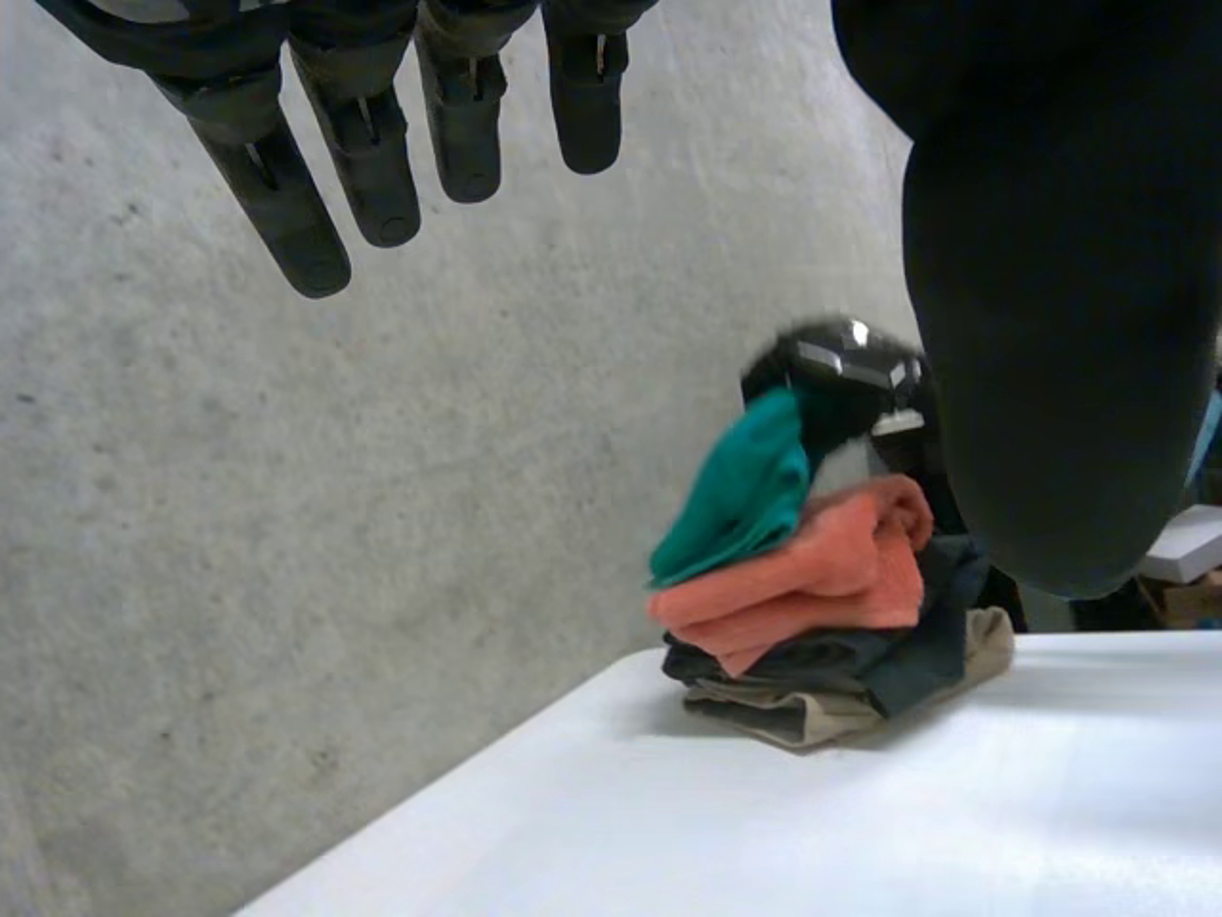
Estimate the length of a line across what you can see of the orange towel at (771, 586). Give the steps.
Real span ≈ 23.0 cm
Edge pixels: (658, 619), (926, 543)
Span in the image = √((926 − 658)² + (619 − 543)²) = 279 px
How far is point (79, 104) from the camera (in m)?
0.60
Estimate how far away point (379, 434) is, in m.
0.77
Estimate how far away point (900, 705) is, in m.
0.55
